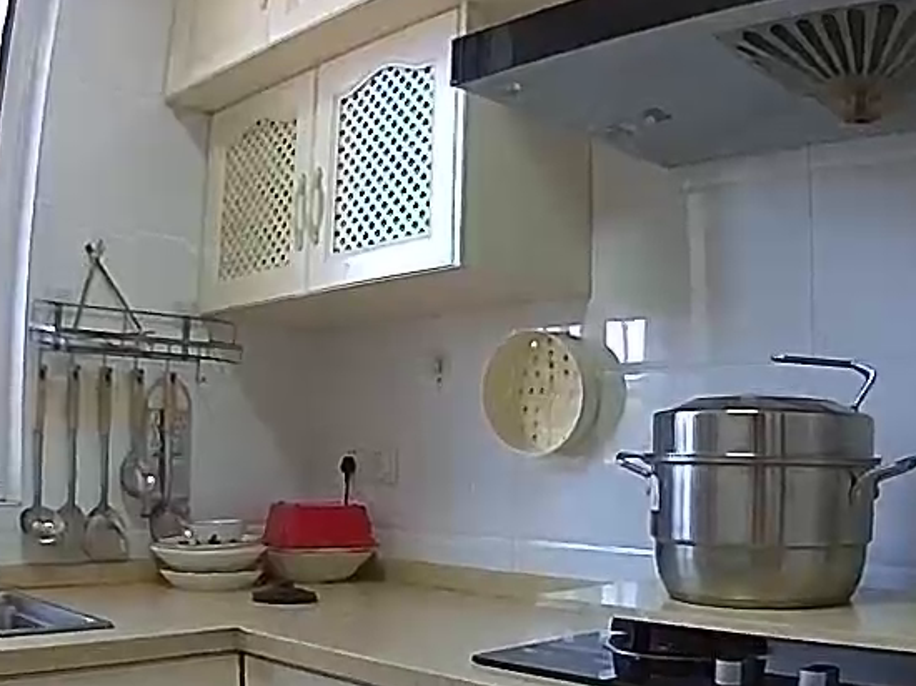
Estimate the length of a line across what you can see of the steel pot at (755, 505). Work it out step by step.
Actual size ~ 28.4 cm
Edge pixels: (652, 554), (875, 449)
Size in pixels = sqrt((875 - 652)**2 + (554 - 449)**2) = 246 px
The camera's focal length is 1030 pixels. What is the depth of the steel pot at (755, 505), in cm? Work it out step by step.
Distance = focal length * actual size / size in pixels = 1030 * 28.4 / 246 = 118.9 cm
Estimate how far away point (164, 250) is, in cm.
190.4
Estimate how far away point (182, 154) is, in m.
1.920
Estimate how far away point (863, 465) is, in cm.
112.2
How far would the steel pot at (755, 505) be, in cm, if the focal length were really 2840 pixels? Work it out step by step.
Distance = focal length * actual size / size in pixels = 2840 * 28.4 / 246 = 327.9 cm
